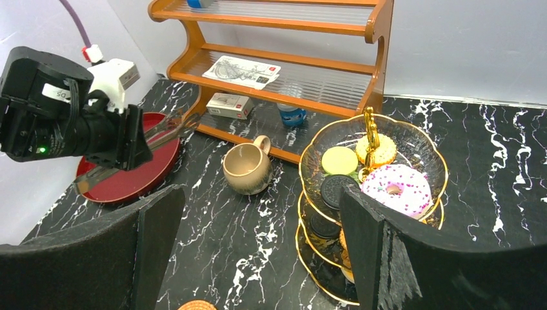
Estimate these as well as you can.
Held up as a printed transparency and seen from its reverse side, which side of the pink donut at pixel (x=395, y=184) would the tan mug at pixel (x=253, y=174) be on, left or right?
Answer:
right
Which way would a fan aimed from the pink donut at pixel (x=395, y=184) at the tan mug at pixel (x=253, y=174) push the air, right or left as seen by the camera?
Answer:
left
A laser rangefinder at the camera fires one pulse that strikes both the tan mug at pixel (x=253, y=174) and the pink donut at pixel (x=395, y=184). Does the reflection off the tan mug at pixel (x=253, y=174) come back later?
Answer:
yes
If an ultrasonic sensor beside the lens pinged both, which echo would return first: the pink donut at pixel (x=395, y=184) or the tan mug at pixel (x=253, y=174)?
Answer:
the pink donut
